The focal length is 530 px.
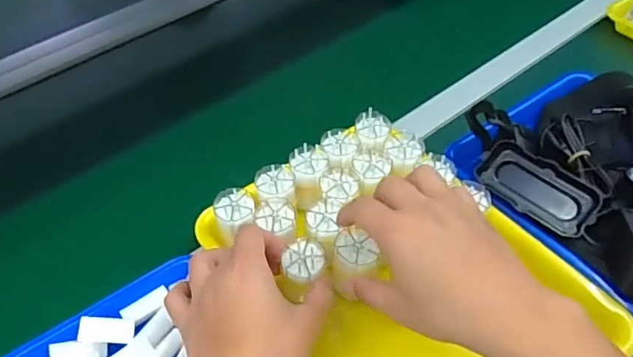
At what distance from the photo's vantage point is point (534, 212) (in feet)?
1.74

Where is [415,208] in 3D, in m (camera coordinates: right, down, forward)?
(0.069, 0.022, 0.378)

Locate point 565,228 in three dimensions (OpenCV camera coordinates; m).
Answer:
(0.231, 0.047, 0.513)

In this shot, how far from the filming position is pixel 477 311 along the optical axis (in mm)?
329

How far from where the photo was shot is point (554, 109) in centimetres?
63.9

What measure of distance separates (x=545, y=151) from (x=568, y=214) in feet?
0.29

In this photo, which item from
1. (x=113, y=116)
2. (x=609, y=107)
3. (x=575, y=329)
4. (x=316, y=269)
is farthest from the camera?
(x=113, y=116)

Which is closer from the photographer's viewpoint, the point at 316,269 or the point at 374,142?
the point at 316,269

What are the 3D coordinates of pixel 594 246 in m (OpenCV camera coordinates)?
(0.255, 0.063, 0.507)

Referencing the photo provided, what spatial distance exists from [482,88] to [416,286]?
440 millimetres

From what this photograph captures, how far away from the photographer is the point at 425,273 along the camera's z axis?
1.140 ft

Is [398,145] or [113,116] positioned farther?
[113,116]

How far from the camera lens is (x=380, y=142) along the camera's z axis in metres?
0.54

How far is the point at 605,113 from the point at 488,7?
29.8 cm

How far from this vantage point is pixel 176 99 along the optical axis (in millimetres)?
1395

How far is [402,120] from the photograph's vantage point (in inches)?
28.31

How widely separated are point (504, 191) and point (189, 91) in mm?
1039

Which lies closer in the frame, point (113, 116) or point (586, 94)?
point (586, 94)

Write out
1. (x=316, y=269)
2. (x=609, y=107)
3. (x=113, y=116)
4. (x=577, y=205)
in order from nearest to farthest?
(x=316, y=269) → (x=577, y=205) → (x=609, y=107) → (x=113, y=116)

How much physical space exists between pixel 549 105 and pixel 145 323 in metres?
0.51

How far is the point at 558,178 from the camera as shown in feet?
1.73

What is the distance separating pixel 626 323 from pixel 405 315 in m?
0.21

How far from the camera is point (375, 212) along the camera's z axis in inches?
15.31
